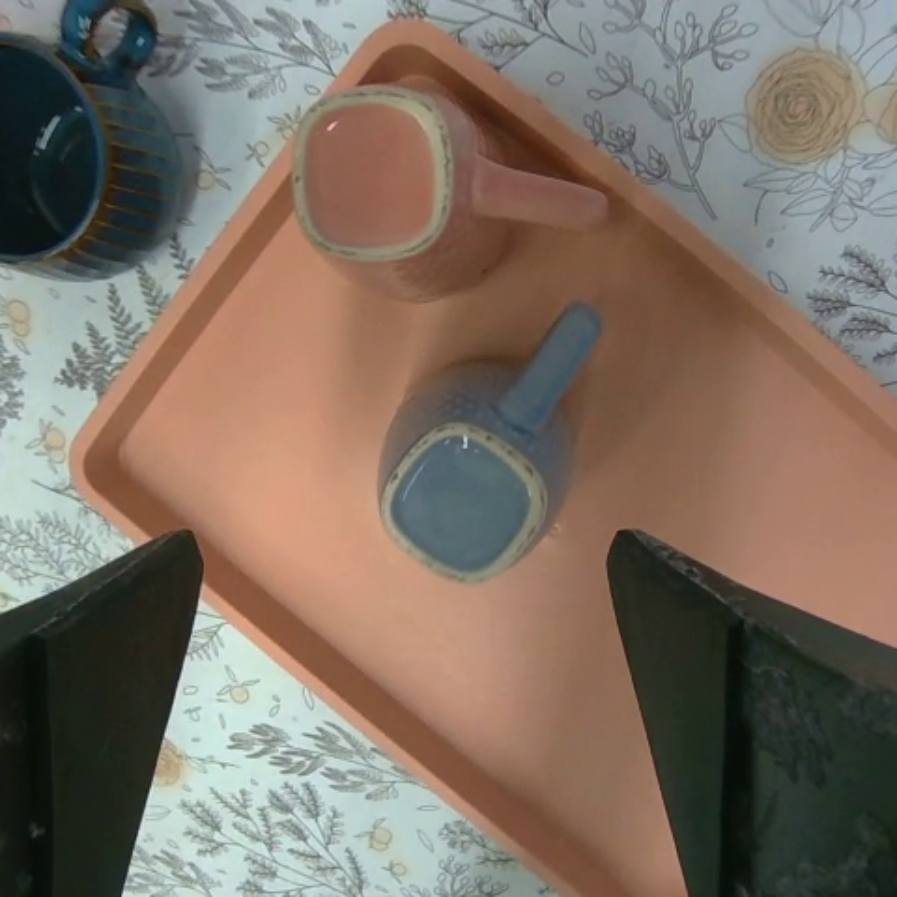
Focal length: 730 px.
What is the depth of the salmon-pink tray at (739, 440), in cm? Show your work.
Actual span: about 22.6 cm
Opposite edges: (368, 732), (746, 271)
Span in pixels = sqrt((746 - 368)^2 + (732 - 271)^2) = 596 px
Depth = focal length * actual span / span in pixels = 730 * 22.6 / 596 = 27.7 cm
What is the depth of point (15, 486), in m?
0.350
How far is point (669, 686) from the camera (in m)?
0.116
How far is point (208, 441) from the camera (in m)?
0.311
